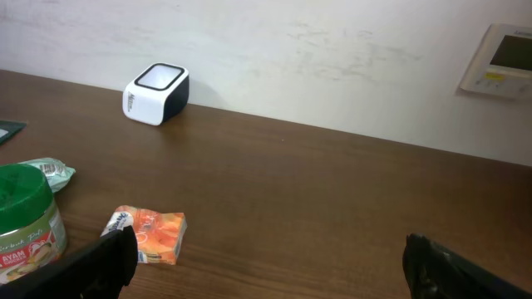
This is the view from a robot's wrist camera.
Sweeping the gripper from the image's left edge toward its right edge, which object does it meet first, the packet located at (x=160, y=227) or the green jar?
the green jar
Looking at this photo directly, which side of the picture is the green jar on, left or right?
left
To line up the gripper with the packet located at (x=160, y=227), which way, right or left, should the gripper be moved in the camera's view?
left
